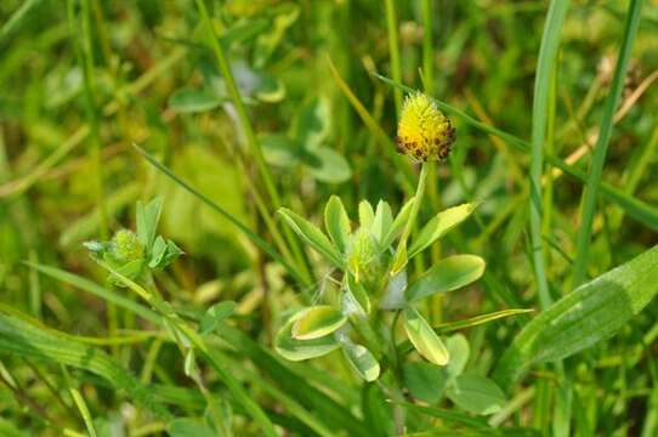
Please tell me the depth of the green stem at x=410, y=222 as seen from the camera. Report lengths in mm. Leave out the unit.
294

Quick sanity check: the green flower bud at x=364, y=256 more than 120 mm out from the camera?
Yes.

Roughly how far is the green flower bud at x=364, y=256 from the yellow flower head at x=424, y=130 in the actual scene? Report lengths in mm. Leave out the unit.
29

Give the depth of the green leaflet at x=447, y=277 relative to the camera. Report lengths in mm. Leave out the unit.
309

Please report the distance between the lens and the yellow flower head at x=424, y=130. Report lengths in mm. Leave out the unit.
285

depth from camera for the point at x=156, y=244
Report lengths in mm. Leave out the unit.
307

